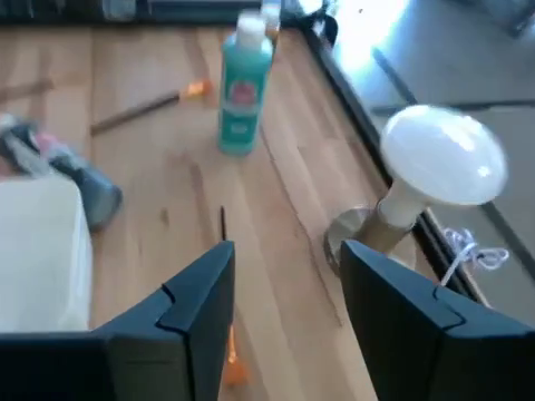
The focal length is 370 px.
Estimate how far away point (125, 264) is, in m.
0.352
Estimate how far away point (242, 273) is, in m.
0.365
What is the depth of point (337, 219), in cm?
40.2
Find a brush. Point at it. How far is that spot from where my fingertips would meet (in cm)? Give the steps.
Where the fingertips would meet: at (296, 259), depth ≈ 10.9 cm
Brush: at (200, 88), depth ≈ 51.9 cm
Ahead = object depth - fingertip depth = 51.9 - 10.9 = 41.0 cm
Right of the fingertips ≈ -9.8 cm
Down from the fingertips ≈ -17.4 cm
Straight-line distance = sqrt(ahead^2 + right^2 + down^2) = sqrt(41.0^2 + (-9.8)^2 + (-17.4)^2) = 45.6 cm
